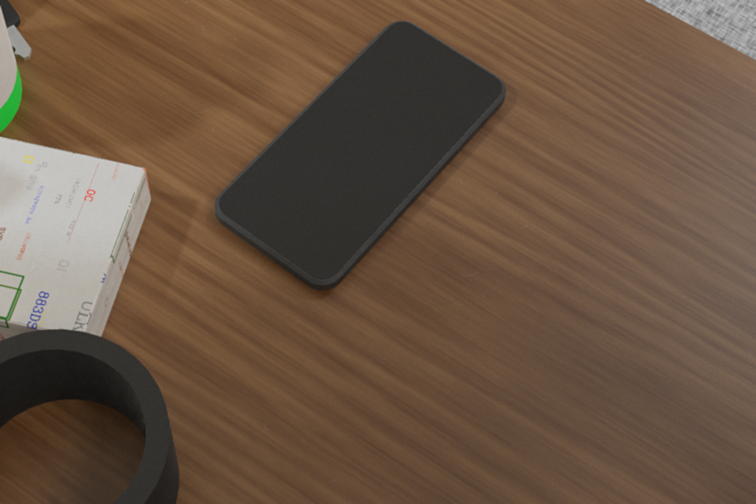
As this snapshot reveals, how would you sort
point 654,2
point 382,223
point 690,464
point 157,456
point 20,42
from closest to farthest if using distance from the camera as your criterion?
point 157,456 → point 690,464 → point 382,223 → point 20,42 → point 654,2

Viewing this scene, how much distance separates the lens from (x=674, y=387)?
645 mm

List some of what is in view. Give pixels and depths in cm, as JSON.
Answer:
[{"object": "phone", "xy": [360, 154], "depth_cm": 68.9}]

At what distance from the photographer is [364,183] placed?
0.681 metres

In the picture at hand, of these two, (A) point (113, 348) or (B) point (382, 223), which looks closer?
(A) point (113, 348)

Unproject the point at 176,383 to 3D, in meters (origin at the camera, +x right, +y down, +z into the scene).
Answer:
(-0.086, 0.056, 0.637)

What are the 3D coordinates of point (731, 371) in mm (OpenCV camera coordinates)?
(154, 52, 650)

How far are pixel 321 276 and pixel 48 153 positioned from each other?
0.133 m

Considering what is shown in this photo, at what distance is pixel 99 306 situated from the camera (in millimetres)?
632

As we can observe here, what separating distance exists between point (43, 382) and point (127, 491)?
3.03 inches

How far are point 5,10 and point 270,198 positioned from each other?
0.172 m

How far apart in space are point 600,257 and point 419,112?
0.359ft

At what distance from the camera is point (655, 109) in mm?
718

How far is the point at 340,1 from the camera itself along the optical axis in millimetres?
744

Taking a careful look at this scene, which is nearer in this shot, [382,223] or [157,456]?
[157,456]

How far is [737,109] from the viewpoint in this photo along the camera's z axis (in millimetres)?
720

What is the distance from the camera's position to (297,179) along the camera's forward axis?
2.234ft

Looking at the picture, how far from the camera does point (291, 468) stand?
2.032 feet
